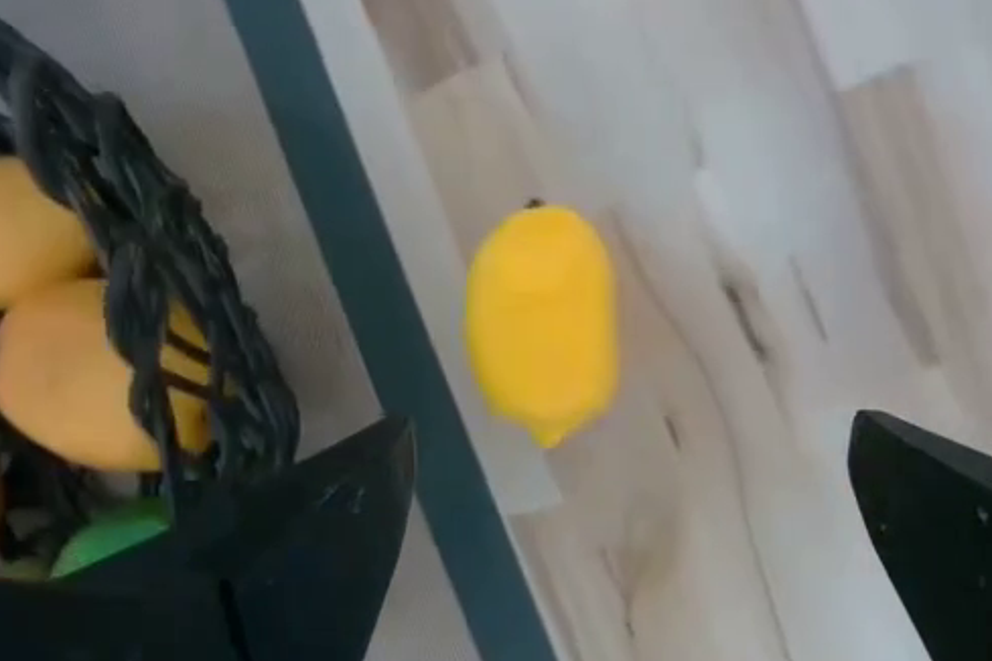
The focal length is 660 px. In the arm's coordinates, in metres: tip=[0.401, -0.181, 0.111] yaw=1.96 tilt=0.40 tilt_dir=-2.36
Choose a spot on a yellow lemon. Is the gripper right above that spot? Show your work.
Yellow lemon: at (3, 244)
Going straight down, the gripper lands at: (657, 391)
Gap right in the picture ≈ -0.197 m
Gap up in the picture ≈ 0.045 m
Picture right, in the arm's axes = (cos(yaw), sin(yaw)) = (cos(1.96), sin(1.96)) = (-0.379, 0.925)
Picture up, in the arm's axes = (-sin(yaw), cos(yaw)) = (-0.925, -0.379)
Move = gap right × picture right + gap up × picture up = -0.197 × (-0.379, 0.925) + 0.045 × (-0.925, -0.379) = (0.033, -0.199) m
New position = tip + move = (0.401, -0.181) + (0.033, -0.199) = (0.434, -0.380) m
Distance to move = √(0.033² + (-0.199)²) = 0.202 m
Lined up (within 0.02 m)? 0.202 ≥ 0.02, so no
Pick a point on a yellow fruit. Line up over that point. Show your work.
Yellow fruit: at (538, 309)
Going straight down, the gripper lands at: (657, 391)
Gap right in the picture ≈ -0.032 m
Gap up in the picture ≈ 0.026 m
Picture right, in the arm's axes = (cos(yaw), sin(yaw)) = (cos(1.96), sin(1.96)) = (-0.379, 0.925)
Picture up, in the arm's axes = (-sin(yaw), cos(yaw)) = (-0.925, -0.379)
Move = gap right × picture right + gap up × picture up = -0.032 × (-0.379, 0.925) + 0.026 × (-0.925, -0.379) = (-0.012, -0.039) m
New position = tip + move = (0.401, -0.181) + (-0.012, -0.039) = (0.389, -0.220) m
Distance to move = √((-0.012)² + (-0.039)²) = 0.041 m
Lined up before moving (within 0.02 m)? 0.041 ≥ 0.02, so no
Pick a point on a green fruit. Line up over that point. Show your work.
Green fruit: at (132, 522)
Going straight down, the gripper lands at: (657, 391)
Gap right in the picture ≈ -0.161 m
Gap up in the picture ≈ -0.041 m
Picture right, in the arm's axes = (cos(yaw), sin(yaw)) = (cos(1.96), sin(1.96)) = (-0.379, 0.925)
Picture up, in the arm's axes = (-sin(yaw), cos(yaw)) = (-0.925, -0.379)
Move = gap right × picture right + gap up × picture up = -0.161 × (-0.379, 0.925) + (-0.041) × (-0.925, -0.379) = (0.099, -0.133) m
New position = tip + move = (0.401, -0.181) + (0.099, -0.133) = (0.500, -0.314) m
Distance to move = √(0.099² + (-0.133)²) = 0.166 m
Lined up before moving (within 0.02 m)? 0.166 ≥ 0.02, so no
